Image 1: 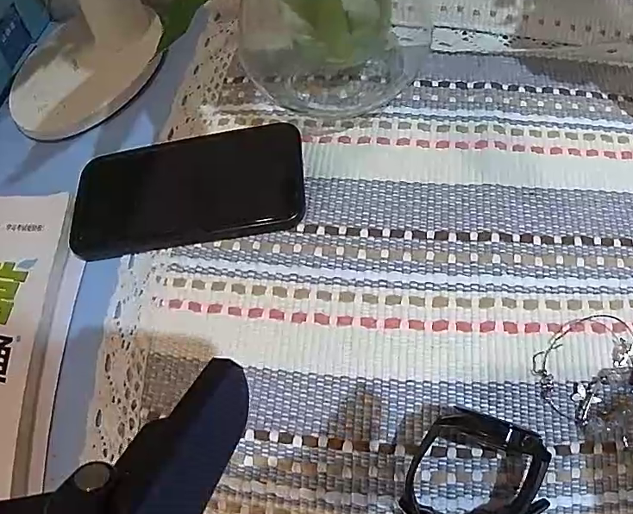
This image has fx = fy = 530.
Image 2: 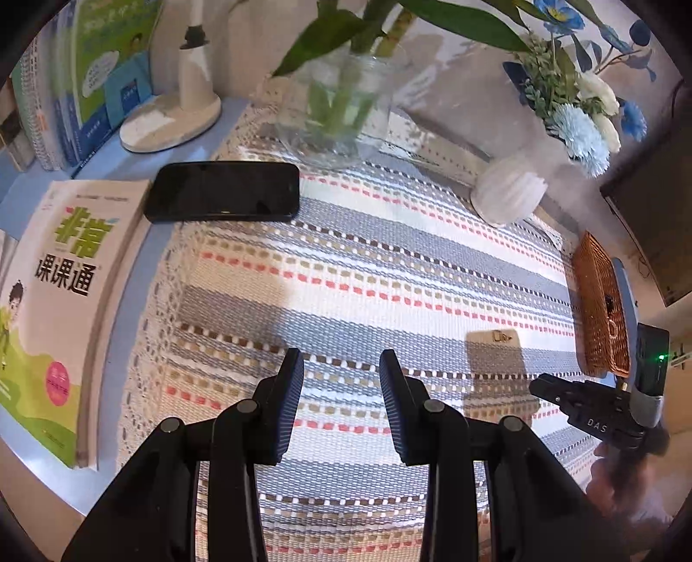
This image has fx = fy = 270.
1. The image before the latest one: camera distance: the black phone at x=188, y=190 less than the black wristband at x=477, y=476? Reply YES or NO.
NO
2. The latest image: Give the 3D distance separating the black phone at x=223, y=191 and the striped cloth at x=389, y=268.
~185 mm
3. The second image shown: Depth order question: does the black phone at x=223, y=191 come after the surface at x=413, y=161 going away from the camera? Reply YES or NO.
NO
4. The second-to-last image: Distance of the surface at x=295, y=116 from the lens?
361 mm, roughly.
